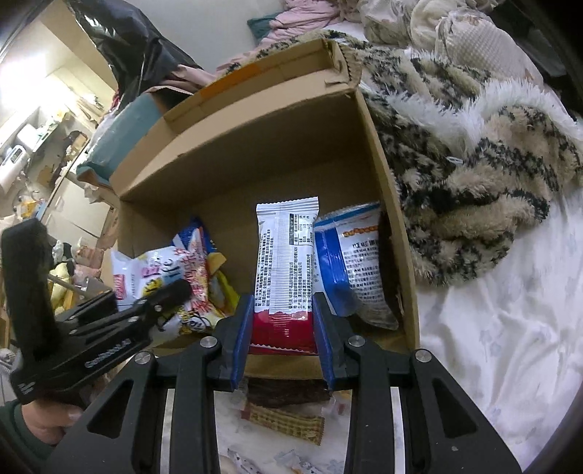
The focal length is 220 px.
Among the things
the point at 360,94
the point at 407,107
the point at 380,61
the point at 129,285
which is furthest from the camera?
the point at 380,61

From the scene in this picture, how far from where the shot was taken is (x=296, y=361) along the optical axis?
0.148 metres

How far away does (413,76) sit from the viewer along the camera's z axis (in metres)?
0.178

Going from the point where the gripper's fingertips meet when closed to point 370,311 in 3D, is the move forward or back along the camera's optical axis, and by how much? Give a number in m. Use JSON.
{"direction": "forward", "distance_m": 0.024}

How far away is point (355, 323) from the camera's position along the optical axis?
0.179m

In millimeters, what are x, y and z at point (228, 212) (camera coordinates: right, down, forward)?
(-68, -38, 275)

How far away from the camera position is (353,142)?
0.191 meters

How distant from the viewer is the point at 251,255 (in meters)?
0.257

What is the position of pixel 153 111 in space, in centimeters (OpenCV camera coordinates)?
(-47.8, -48.8, 62.6)

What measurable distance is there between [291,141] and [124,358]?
0.673ft

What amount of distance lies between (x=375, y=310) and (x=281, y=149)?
15.9cm

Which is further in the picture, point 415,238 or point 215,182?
point 215,182

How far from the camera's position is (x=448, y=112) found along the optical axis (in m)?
0.151

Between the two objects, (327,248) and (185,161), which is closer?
(327,248)

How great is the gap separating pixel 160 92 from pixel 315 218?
901mm

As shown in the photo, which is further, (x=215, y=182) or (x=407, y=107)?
(x=215, y=182)

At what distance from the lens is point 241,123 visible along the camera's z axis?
0.154 meters

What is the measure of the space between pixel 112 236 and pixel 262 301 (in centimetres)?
242.0

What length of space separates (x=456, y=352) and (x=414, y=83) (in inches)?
11.12

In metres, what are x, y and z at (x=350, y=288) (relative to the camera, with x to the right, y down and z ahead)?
(0.046, 0.031, 0.147)

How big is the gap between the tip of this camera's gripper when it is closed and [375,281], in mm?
66

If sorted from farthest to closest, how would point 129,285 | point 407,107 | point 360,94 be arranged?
point 407,107 → point 129,285 → point 360,94

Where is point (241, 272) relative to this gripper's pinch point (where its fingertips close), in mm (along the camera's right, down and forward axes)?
(-49, -1, 131)

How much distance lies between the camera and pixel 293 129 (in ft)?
0.541

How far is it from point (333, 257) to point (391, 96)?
0.188 meters

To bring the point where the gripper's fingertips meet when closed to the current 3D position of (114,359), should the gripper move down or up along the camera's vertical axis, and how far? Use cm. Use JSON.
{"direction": "down", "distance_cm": 2.9}

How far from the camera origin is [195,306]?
0.554 ft
